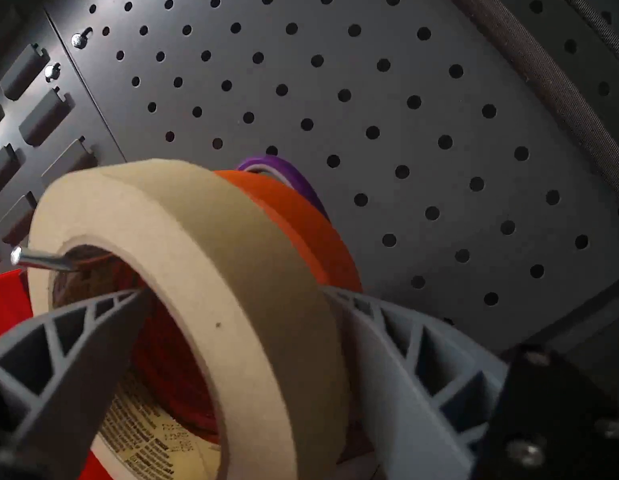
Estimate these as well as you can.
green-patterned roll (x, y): Green-patterned roll not visible
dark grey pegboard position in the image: (282,60)
